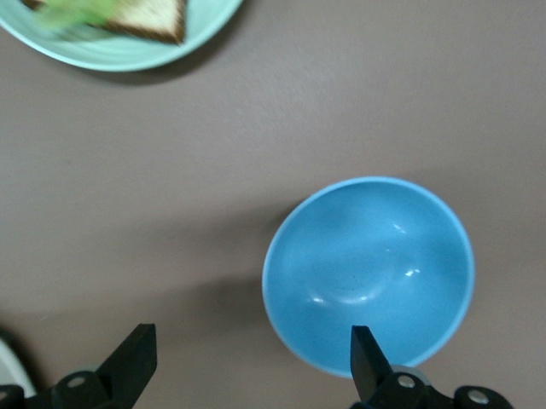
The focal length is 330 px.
Prompt: Does the blue bowl at (372, 253) come before or after the image centre in a left-to-right scan?
Response: after

Prompt: Assuming grippers parked at each side edge of the image and the closer one picks things up, will the left gripper pick up the blue bowl at (372, 253)?
Response: no

Prompt: Measuring sideways from the green bowl at (86, 47), which edge of the frame, left or right, could a ruler reach in the shortest distance?
Response: left

Prompt: If you were aiming the camera, would you swing it right or left to put the green bowl at (86, 47) dead centre?
Response: left

